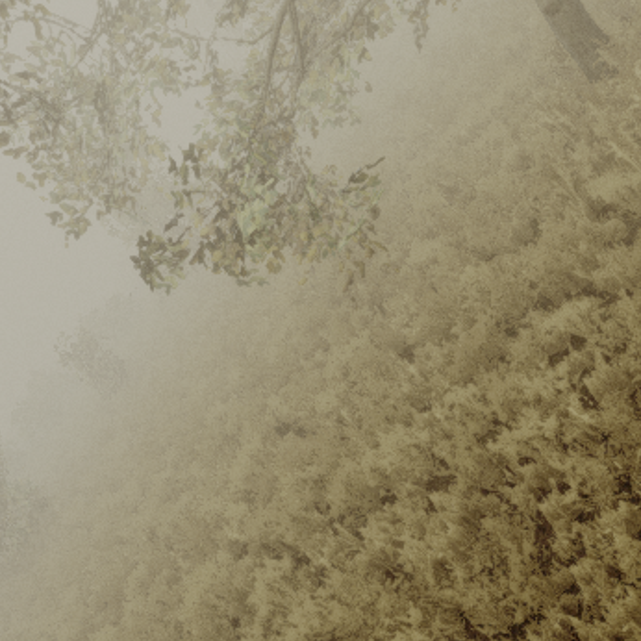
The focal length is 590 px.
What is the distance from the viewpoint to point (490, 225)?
7.65 m

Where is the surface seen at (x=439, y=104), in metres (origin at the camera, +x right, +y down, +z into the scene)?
(2.19, -4.03, 11.85)

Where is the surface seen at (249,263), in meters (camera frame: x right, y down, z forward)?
(-2.23, -1.64, 17.90)

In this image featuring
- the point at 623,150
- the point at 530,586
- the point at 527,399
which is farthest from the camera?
the point at 623,150

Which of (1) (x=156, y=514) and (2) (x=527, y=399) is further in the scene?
(1) (x=156, y=514)

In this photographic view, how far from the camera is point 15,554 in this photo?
642 inches

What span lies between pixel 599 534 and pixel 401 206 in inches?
309

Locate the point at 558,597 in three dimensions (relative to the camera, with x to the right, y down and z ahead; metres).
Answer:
(1.63, 1.94, 4.16)

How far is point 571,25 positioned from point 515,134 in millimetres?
1770

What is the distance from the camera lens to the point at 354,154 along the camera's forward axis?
52.6 feet

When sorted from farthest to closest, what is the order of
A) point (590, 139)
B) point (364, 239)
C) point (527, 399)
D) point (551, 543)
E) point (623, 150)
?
point (364, 239) → point (590, 139) → point (623, 150) → point (527, 399) → point (551, 543)

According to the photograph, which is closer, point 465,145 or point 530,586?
point 530,586

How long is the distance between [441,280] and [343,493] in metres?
3.21

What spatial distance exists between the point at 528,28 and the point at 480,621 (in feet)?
35.2

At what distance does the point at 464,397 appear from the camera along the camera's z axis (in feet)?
18.8

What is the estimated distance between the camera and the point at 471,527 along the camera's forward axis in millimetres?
5091

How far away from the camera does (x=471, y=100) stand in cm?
1094

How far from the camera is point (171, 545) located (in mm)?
9375

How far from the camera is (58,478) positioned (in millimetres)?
20599

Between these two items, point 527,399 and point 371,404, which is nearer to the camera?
point 527,399

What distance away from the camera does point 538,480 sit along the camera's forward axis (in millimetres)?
4845

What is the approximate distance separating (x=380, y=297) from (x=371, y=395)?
9.45ft

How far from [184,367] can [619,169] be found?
12.5 m
